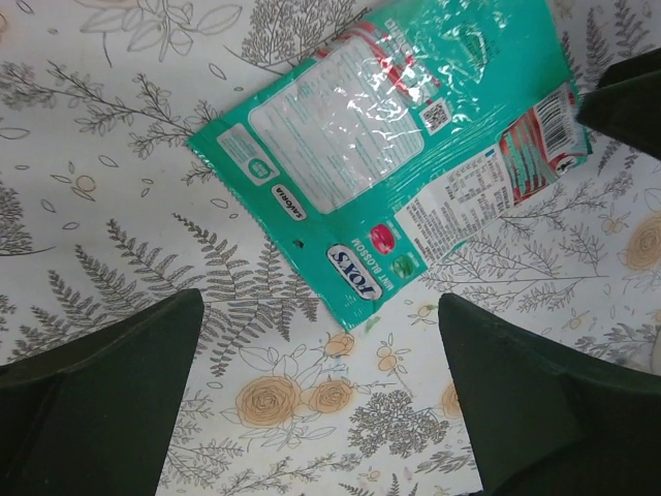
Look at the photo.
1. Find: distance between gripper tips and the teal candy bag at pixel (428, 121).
3.7 in
